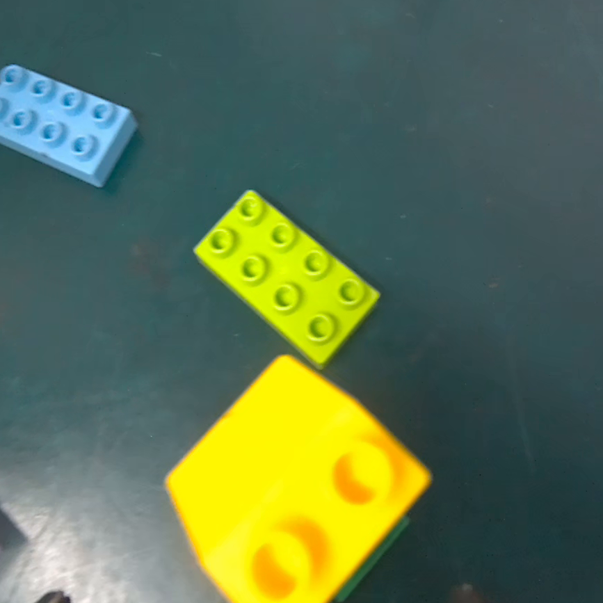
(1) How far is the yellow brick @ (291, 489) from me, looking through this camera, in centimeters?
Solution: 7.7 cm
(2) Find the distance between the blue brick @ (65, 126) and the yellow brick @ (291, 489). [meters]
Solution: 0.189 m
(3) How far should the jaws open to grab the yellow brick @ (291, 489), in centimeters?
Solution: 3.6 cm
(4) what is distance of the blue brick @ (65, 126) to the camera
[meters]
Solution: 0.202 m
